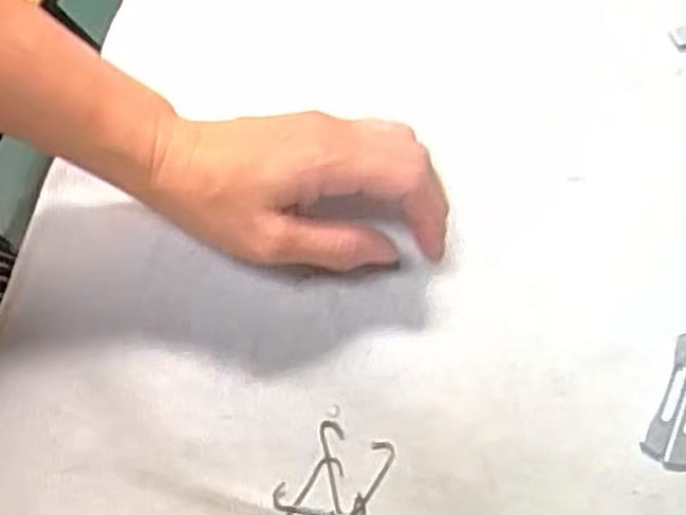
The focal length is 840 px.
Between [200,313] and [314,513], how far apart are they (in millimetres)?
105

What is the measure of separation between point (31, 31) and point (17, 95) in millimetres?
25

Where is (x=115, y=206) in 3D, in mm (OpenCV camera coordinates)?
(-109, -25, 409)

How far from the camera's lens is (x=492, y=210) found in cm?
40.6

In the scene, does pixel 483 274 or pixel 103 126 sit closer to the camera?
pixel 103 126

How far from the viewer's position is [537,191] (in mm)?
404

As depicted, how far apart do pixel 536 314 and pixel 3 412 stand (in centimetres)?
25.0

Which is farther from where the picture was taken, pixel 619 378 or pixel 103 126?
pixel 619 378

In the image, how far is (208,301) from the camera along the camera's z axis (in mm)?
401

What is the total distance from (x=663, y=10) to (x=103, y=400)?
33.3 cm

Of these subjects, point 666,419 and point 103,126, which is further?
point 666,419

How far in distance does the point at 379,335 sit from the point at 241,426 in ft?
0.249

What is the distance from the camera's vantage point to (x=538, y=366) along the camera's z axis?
38.7cm

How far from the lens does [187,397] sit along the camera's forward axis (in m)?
0.394

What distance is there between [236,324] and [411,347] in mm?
83

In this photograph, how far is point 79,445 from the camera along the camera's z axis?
15.45 inches

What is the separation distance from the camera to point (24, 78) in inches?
12.25

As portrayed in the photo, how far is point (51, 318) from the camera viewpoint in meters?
0.401

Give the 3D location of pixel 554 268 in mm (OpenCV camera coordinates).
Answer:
(100, 5, 396)

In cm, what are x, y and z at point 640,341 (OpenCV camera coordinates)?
(13.7, 3.9, 38.6)

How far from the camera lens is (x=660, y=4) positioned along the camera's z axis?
0.416 metres
